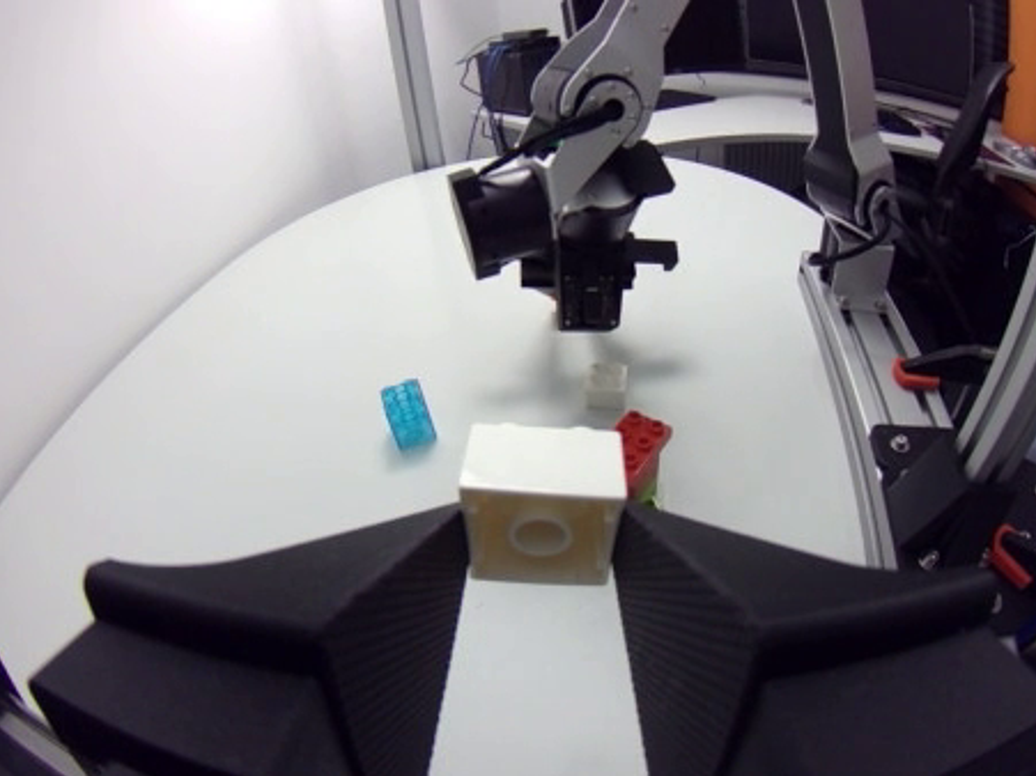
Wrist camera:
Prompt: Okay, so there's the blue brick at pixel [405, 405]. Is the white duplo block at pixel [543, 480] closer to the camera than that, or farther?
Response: closer

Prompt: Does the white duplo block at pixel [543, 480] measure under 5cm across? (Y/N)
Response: Y

